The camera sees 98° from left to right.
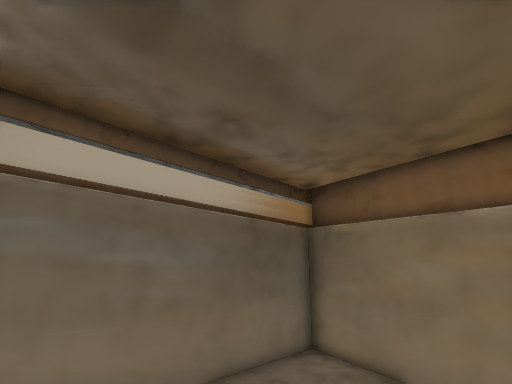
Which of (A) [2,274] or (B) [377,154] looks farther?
(B) [377,154]

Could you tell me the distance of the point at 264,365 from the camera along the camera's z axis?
26.1 centimetres

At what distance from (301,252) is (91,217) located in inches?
10.67

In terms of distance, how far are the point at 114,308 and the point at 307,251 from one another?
262 millimetres

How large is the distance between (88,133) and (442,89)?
30.0cm

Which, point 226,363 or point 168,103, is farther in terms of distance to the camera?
point 226,363

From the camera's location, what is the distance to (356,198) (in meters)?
0.342

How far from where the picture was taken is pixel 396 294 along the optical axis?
9.98 inches

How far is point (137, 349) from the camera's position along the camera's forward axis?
0.191 m

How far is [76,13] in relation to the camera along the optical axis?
0.403 ft

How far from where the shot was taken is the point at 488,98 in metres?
0.174

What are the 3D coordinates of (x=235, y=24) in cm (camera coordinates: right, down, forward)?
(-1.1, -9.4, 12.6)

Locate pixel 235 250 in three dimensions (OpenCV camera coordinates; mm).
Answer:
(-25, 71, 273)

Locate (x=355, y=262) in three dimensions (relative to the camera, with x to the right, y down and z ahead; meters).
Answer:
(0.131, 0.093, 0.297)

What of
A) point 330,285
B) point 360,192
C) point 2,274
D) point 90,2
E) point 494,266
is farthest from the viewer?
point 360,192

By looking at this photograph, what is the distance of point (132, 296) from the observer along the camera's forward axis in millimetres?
196

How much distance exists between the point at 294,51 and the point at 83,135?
0.655ft

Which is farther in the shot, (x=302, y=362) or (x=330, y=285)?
(x=330, y=285)

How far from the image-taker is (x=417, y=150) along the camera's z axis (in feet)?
0.835

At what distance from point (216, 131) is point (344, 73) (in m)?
0.128

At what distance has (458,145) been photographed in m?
0.241

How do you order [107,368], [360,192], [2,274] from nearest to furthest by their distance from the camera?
1. [2,274]
2. [107,368]
3. [360,192]

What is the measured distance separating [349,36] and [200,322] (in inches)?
10.52
